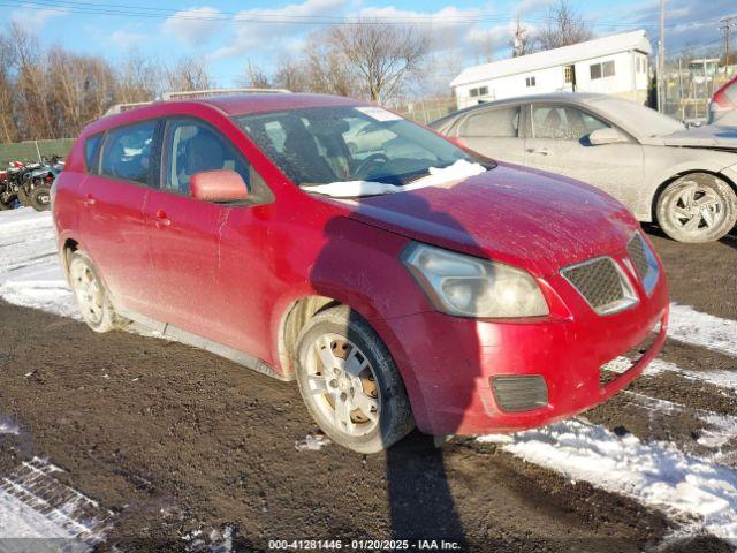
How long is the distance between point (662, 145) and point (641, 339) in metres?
4.11

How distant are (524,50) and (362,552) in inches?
3004

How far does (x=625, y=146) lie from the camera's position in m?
6.37

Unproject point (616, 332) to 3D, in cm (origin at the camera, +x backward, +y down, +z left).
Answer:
(-262, 24, -109)

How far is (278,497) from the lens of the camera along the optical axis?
2.74 meters

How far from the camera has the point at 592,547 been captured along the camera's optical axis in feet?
7.40

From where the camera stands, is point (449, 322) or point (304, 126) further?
point (304, 126)

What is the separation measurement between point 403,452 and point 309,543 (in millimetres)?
729

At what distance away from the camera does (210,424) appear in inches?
136

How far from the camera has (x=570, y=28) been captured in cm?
6844

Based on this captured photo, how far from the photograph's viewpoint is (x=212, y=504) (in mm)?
2732

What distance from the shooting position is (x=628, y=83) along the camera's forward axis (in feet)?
133

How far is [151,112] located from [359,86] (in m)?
47.8

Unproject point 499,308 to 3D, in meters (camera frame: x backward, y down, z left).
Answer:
(-2.49, 0.13, -0.54)

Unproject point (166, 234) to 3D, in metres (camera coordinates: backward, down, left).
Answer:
(-3.71, -0.26, 1.25)

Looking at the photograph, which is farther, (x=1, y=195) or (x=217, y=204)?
(x=1, y=195)

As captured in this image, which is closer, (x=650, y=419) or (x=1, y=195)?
(x=650, y=419)

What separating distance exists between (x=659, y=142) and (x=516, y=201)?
13.1ft

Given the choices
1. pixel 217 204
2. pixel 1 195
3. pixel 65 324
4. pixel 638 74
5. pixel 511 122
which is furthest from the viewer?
pixel 638 74

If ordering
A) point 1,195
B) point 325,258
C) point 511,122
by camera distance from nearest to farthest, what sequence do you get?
point 325,258, point 511,122, point 1,195

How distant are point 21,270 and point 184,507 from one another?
6.46 meters

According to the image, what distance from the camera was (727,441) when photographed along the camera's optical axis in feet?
9.16

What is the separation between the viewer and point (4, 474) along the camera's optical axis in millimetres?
3117
